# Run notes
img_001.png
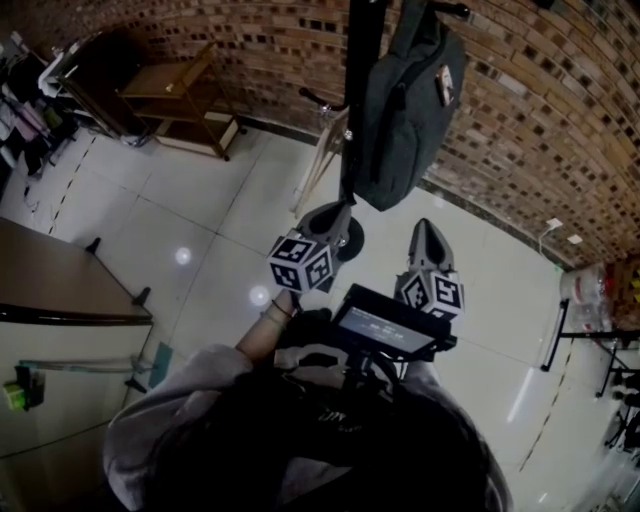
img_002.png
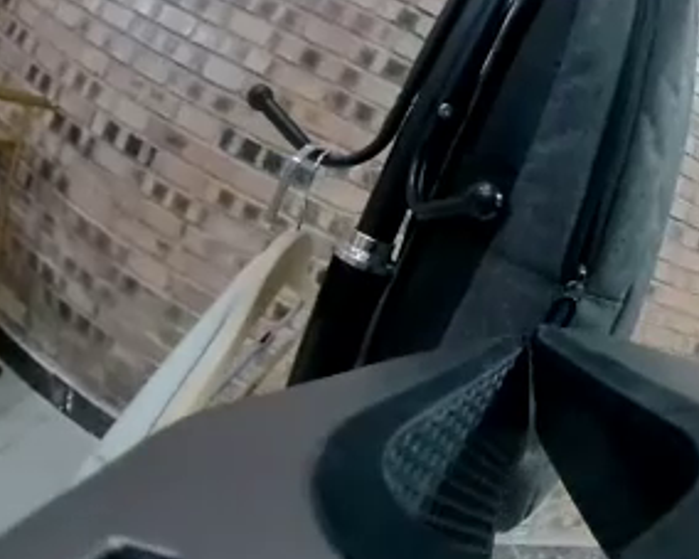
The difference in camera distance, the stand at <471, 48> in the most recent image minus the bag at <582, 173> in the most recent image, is 9.6 cm.
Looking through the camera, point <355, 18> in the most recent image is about 75.6 cm away.
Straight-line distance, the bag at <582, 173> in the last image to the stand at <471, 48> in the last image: 16.4 cm.
